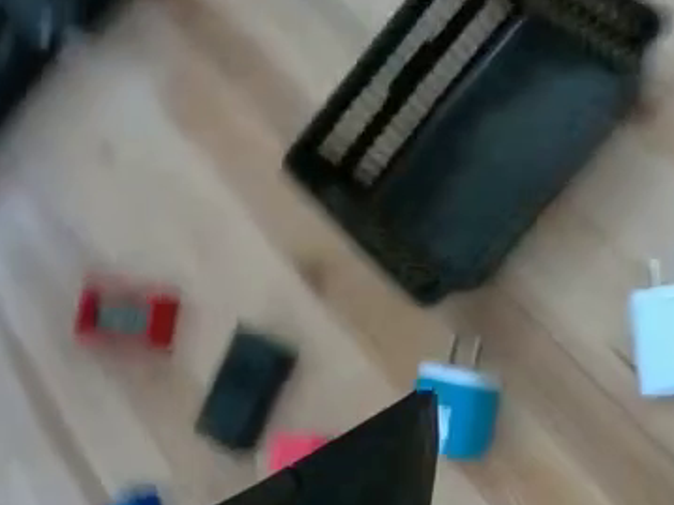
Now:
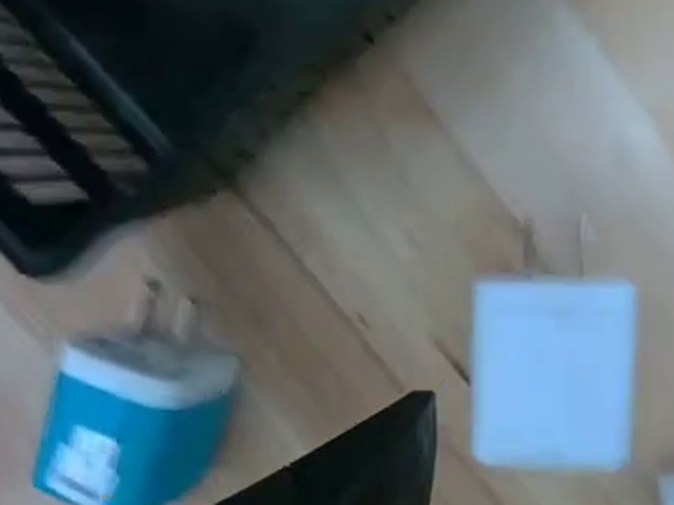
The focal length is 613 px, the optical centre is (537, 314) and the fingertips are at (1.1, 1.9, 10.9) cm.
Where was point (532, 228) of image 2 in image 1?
[653, 264]
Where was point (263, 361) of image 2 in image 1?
[514, 377]
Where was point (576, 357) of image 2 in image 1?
out of view
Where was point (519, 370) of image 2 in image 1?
[659, 334]
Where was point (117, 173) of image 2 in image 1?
[448, 270]
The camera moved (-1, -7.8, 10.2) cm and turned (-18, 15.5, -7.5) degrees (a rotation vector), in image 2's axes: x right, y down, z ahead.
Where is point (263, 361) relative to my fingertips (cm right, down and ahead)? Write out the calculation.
Same point in image 1: (514, 377)
Lens distortion: small
Corrected for the turn = (514, 377) rotated by (18, -15.5, 7.5) degrees = (343, 164)
Parallax in y = 164 - 361 = -197 px
Pixels from centre = 164 - 314 = -150 px
Depth = (focal length * move down - pixels from centre * move ahead) / parallax = (613 * (-7.8) - (-150) * 10.2) / (-197) = (-4781.4 - (-1530)) / (-197) = -3251.4 / (-197) = 16.5 cm
Right of the camera = (x - centre x) * depth / focal length = (263 - 537) * 16.5 / 613 = -7.4 cm
Down from the camera = (y - centre y) * depth / focal length = (361 - 314) * 16.5 / 613 = 1.3 cm
From the fingertips = (right, down, depth) - fingertips = (-7.4, 1.3, 16.5) - (1.1, 1.9, 10.9) = (-8.5, -0.6, 5.6) cm
Would closing now pinch that exact spot? no
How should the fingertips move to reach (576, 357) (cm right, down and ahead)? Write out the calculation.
Same point in image 1: out of view, so can't triangulate
Depth by eye ~ 13.7 cm
Right of the camera = (x - centre x) * depth / focal length = (576 - 537) * 13.7 / 613 = 0.9 cm
Down from the camera = (y - centre y) * depth / focal length = (357 - 314) * 13.7 / 613 = 1.0 cm
From the fingertips = (right, down, depth) - fingertips = (0.9, 1.0, 13.7) - (1.1, 1.9, 10.9) = (-0.2, -0.9, 2.8) cm
Would closing now pinch that exact spot? no
